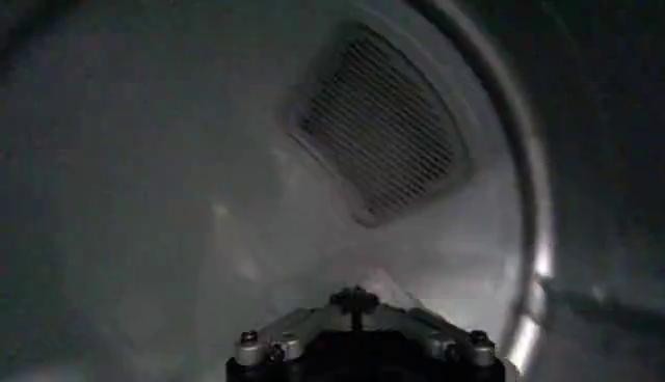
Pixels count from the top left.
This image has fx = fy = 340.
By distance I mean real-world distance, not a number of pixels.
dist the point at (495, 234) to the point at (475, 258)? about 0.9in
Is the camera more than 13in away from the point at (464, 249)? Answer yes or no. no
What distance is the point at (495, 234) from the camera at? about 9.5in
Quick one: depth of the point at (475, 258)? about 9.6in
